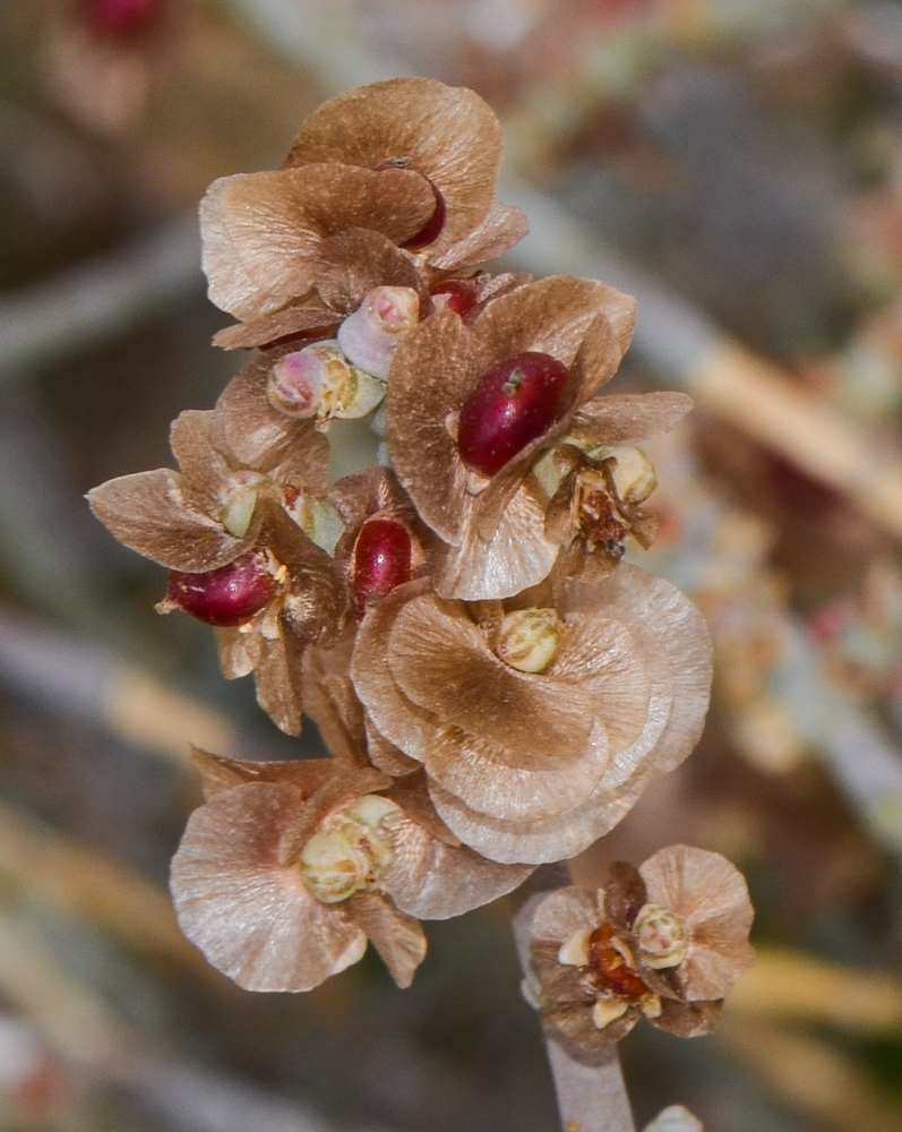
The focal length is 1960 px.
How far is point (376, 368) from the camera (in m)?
0.04
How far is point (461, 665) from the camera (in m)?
0.04
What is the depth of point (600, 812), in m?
0.04
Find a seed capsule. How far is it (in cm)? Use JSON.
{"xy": [509, 410], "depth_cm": 4.0}
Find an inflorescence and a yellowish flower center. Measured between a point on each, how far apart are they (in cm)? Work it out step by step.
Inflorescence: at (429, 588), depth: about 4.1 cm
Yellowish flower center: at (349, 850), depth: about 4.1 cm
Gap in the image plane: about 0.6 cm
Depth gap = 4.1 - 4.1 = 0.0 cm
Distance = sqrt(gap in the image plane^2 + depth gap^2) = sqrt(0.6^2 + 0.0^2) = 0.6 cm
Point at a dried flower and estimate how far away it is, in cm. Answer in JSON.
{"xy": [241, 532], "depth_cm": 4.1}
